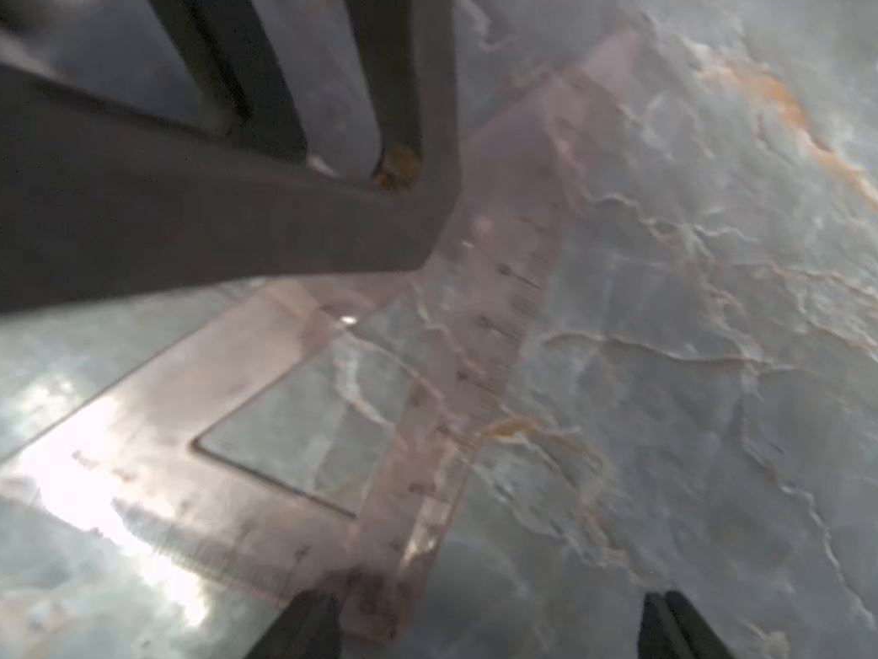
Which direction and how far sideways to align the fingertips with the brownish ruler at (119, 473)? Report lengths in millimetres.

60 mm left

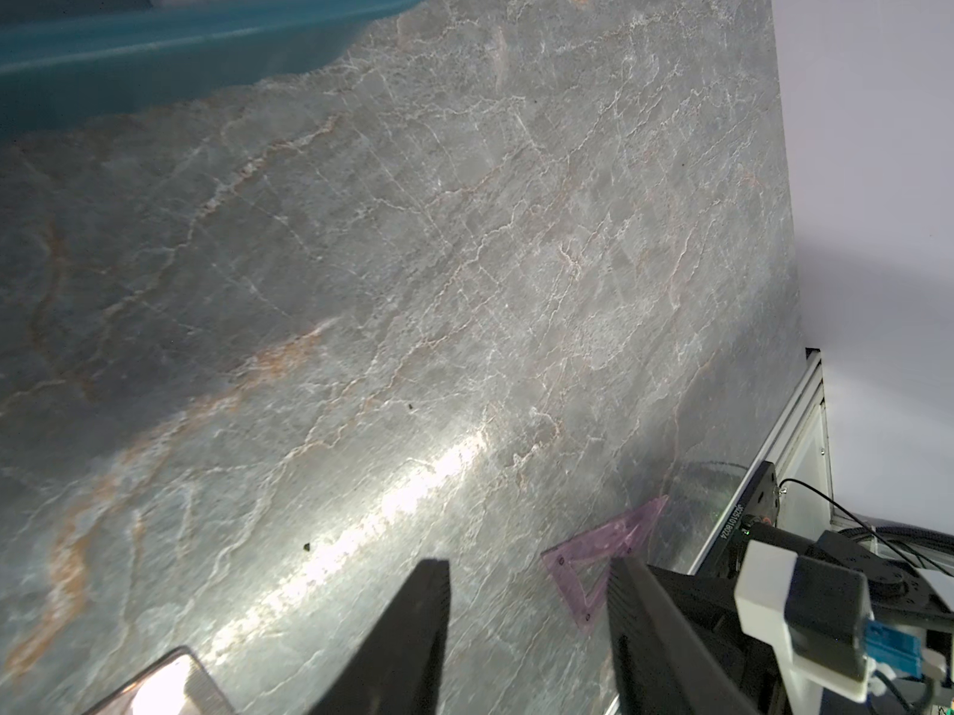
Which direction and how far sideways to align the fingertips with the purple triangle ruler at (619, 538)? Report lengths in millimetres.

68 mm right

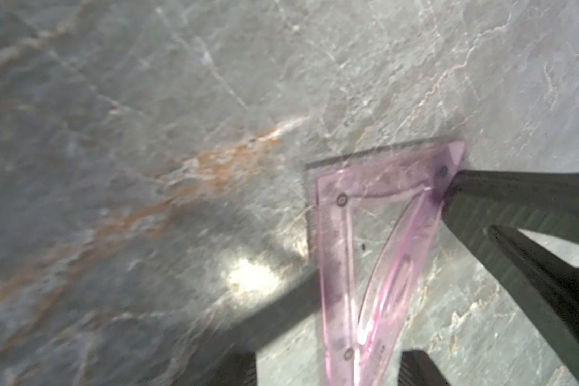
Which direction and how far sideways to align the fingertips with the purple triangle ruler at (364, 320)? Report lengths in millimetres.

15 mm right

